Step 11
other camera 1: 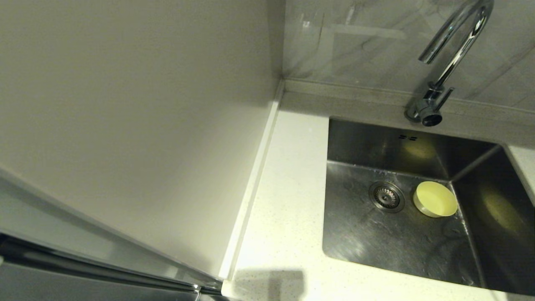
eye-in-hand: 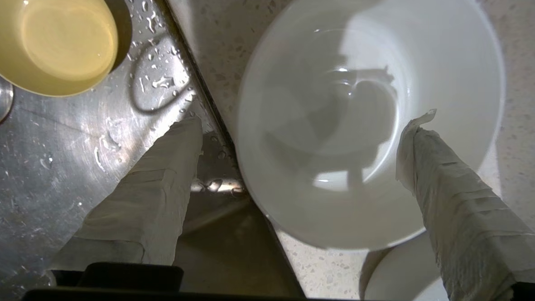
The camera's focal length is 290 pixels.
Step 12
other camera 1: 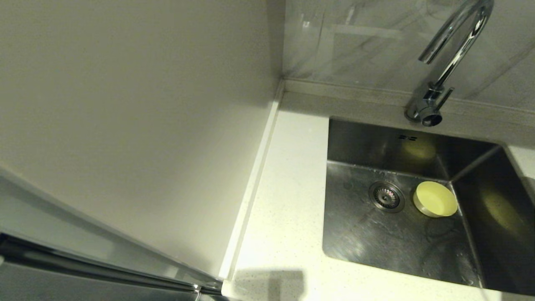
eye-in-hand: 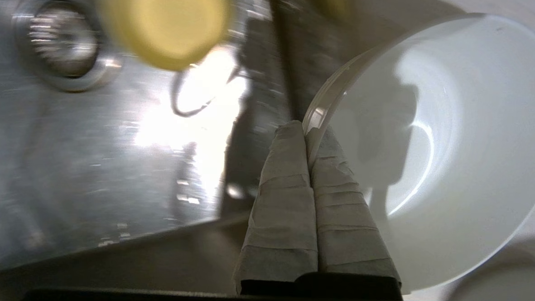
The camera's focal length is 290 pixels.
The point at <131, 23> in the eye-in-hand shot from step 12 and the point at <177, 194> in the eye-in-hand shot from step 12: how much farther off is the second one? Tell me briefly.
65 mm, approximately.
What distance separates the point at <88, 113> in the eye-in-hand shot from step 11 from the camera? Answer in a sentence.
It's 345 mm away.
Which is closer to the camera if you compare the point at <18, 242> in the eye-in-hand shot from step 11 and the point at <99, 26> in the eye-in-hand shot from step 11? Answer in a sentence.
The closer one is the point at <99, 26> in the eye-in-hand shot from step 11.
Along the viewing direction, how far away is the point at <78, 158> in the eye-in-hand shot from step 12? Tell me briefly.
376 mm or so.
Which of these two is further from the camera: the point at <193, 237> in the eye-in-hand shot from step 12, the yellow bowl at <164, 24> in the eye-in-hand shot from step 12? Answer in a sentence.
The point at <193, 237> in the eye-in-hand shot from step 12, it's more distant.
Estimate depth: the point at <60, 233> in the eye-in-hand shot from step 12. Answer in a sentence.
That's 398 mm.
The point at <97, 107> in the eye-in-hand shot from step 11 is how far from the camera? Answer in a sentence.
The depth is 345 mm.
